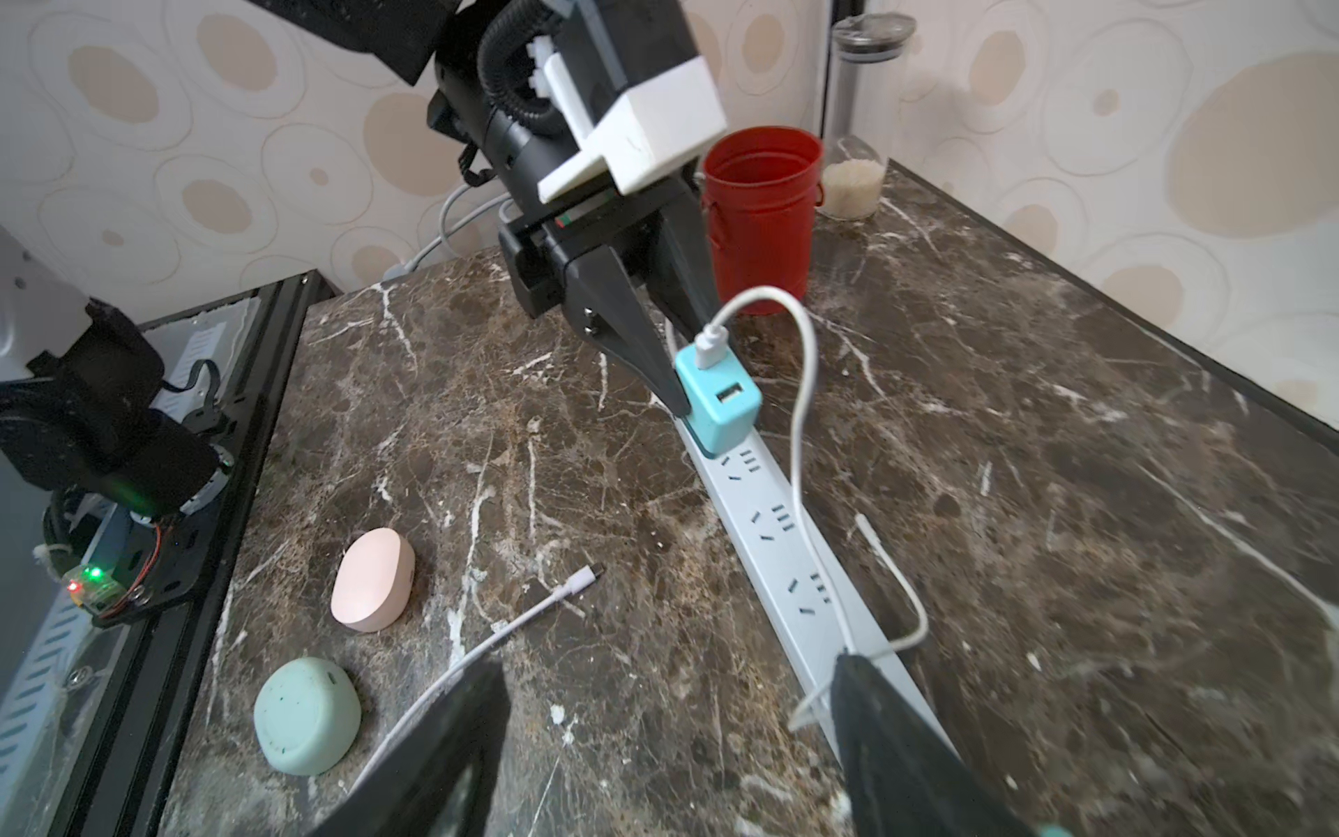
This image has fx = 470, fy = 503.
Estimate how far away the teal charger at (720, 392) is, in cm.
20.3
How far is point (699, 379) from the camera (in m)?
0.21
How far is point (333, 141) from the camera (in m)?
0.52
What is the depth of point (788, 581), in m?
0.25
